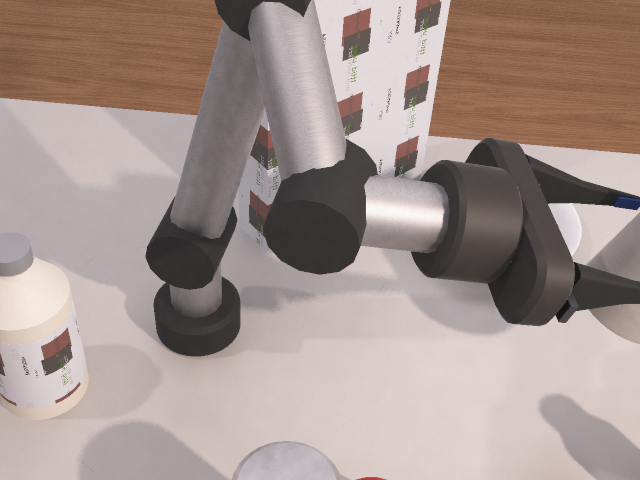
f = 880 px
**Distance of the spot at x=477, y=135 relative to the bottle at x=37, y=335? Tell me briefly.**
Somewhere around 194 cm.

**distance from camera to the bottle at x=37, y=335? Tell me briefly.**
Estimated at 61 cm.

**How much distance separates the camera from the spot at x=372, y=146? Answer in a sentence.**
The spot at x=372, y=146 sits about 83 cm away.

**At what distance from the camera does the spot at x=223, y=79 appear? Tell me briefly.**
Roughly 55 cm from the viewpoint.

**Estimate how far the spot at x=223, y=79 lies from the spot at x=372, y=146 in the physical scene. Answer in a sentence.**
That's roughly 30 cm.

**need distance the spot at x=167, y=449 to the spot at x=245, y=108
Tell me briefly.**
Estimated: 27 cm.

